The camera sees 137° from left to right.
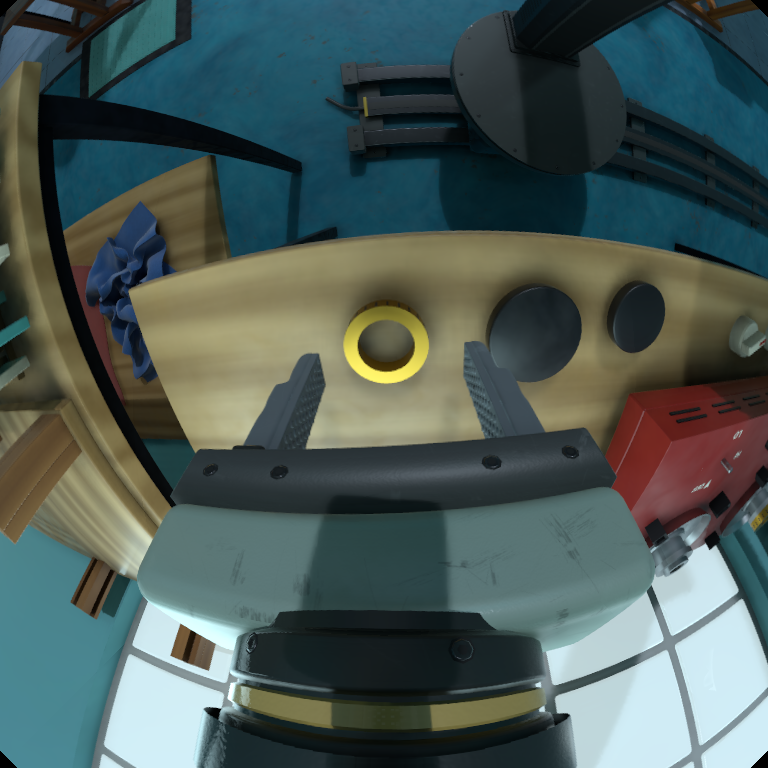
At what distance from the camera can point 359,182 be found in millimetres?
727

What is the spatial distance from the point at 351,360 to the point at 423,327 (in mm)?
45

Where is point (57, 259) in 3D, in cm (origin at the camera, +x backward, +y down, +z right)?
(-12.6, -8.6, -22.7)

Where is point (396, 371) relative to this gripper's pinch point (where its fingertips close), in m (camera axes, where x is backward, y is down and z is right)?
(-0.024, 0.003, 0.003)

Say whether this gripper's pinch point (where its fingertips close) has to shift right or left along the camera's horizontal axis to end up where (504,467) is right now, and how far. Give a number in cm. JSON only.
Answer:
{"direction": "right", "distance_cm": 2.3}

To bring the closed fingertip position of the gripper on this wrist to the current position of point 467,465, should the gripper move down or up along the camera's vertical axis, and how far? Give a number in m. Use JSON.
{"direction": "down", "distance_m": 0.029}

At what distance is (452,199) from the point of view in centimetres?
74.5

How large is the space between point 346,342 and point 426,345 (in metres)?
0.045

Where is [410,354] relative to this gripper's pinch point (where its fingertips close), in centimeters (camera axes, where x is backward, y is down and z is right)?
(-2.4, -0.7, 1.1)

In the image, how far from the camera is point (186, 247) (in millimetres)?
410

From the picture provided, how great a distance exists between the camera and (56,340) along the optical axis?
0.126 m

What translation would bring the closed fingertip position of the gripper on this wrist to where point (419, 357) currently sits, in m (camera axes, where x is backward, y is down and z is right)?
(-0.019, -0.005, 0.016)

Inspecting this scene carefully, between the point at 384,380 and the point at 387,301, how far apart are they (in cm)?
4.7

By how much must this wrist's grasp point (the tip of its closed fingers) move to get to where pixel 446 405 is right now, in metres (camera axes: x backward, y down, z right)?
(-0.051, 0.025, 0.038)

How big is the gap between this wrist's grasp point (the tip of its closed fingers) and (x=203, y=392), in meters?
0.149

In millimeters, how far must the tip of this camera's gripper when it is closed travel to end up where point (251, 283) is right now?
97

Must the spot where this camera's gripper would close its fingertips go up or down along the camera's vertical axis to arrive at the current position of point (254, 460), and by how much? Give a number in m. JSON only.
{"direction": "down", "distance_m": 0.030}

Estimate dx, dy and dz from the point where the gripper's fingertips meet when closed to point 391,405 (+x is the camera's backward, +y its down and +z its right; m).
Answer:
(-0.052, 0.025, 0.001)

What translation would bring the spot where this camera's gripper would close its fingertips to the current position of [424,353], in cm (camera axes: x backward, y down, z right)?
(-1.7, -0.7, 1.9)

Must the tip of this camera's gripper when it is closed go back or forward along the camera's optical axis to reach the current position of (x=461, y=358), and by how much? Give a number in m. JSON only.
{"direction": "forward", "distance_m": 0.032}
